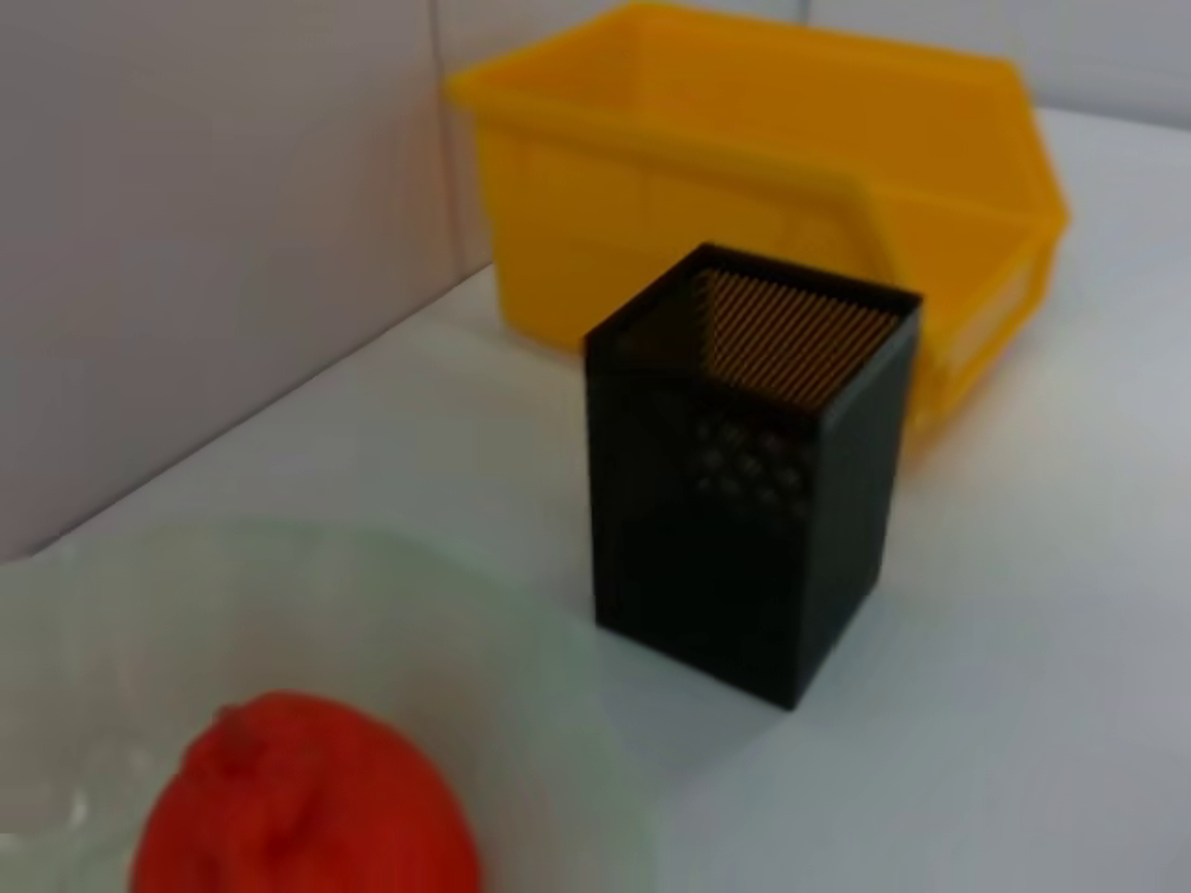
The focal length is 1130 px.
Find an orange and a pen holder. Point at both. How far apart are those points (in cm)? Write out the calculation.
Orange: at (296, 812), depth ≈ 24.5 cm
Pen holder: at (754, 475), depth ≈ 29.9 cm
Difference in the image plane ≈ 12.8 cm
Depth difference = 29.9 - 24.5 = 5.4 cm
Straight-line distance = √(difference in the image plane² + depth difference²) = √(12.8² + 5.4²) = 13.9 cm
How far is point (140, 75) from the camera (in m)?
0.39
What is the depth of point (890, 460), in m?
0.34
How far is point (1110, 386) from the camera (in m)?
0.48
